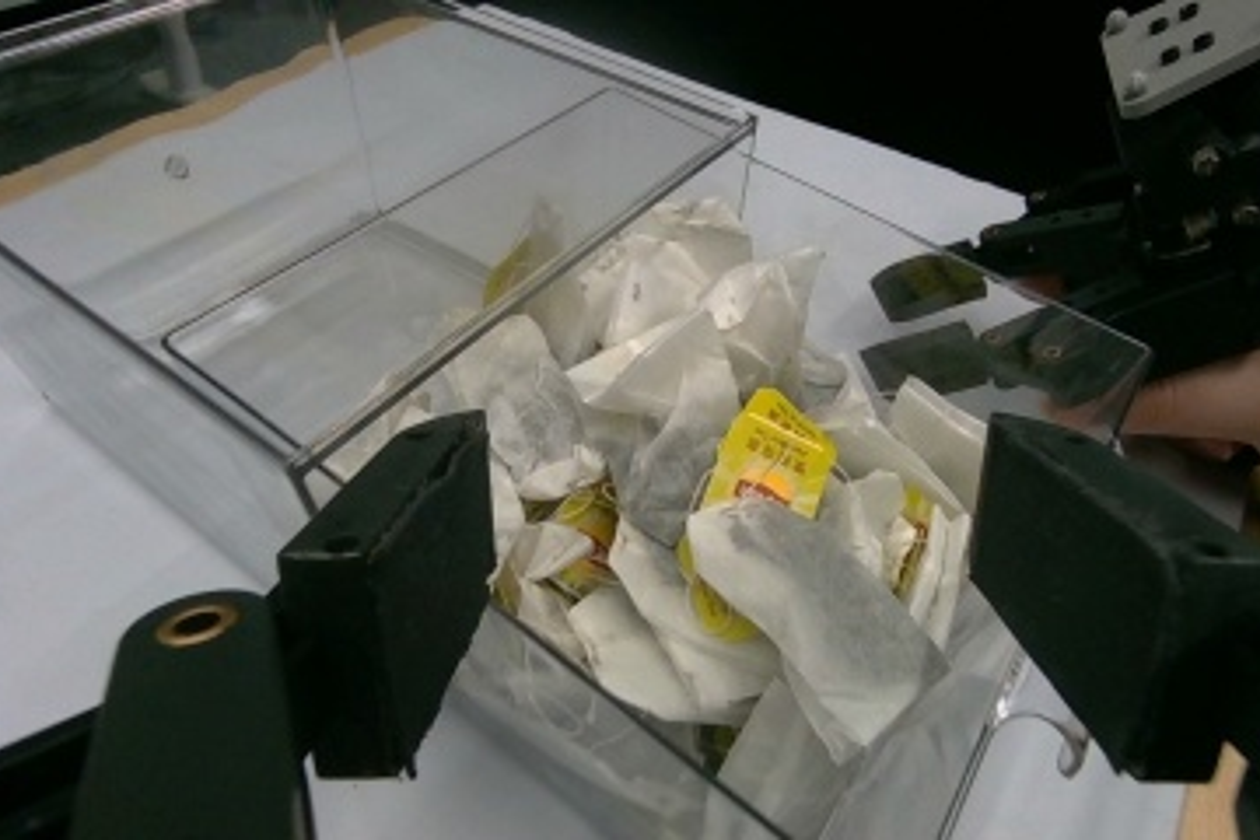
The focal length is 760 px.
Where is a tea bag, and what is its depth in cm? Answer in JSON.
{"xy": [859, 656], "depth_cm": 14.8}
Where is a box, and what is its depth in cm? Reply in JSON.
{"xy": [225, 271], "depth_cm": 31.5}
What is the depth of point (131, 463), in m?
0.246
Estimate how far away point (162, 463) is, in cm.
20.7
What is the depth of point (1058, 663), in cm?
8.1
